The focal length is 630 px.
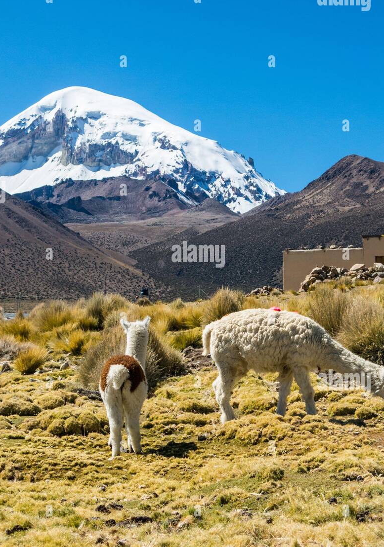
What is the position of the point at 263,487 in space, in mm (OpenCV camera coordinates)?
(684, 2054, 6023)

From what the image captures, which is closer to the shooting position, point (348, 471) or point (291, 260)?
point (348, 471)

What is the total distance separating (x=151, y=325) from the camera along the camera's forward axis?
57.0ft

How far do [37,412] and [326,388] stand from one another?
184 inches

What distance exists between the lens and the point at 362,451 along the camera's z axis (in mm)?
6681

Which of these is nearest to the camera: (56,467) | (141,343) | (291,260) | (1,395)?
(56,467)

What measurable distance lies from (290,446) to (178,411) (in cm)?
295

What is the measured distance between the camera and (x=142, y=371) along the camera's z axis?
7.91 meters

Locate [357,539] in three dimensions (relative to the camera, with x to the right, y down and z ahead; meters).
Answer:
(1.19, 1.92, 4.51)

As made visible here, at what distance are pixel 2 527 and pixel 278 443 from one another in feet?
11.4

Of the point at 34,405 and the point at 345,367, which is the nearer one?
the point at 345,367

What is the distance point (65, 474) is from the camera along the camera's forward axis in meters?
7.04

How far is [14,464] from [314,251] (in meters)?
32.9

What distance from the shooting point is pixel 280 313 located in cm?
846

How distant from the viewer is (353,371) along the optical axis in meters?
8.13

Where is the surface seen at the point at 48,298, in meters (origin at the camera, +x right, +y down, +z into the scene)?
(-16.23, 2.89, 71.40)

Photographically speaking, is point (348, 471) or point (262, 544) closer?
point (262, 544)

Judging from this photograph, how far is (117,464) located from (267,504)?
2.43m

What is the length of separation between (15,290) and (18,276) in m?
6.63

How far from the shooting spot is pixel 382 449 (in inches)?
268

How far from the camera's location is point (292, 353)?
8098 mm

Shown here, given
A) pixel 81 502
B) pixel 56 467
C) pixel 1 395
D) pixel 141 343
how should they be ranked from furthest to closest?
pixel 1 395 → pixel 141 343 → pixel 56 467 → pixel 81 502

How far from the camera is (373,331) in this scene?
11834mm
